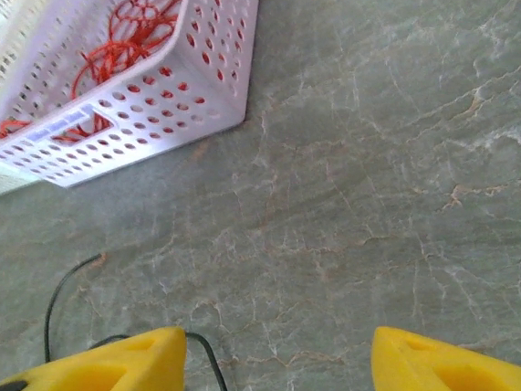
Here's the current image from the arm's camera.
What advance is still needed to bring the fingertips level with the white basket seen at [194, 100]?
0.183 meters
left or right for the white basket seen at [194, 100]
Left
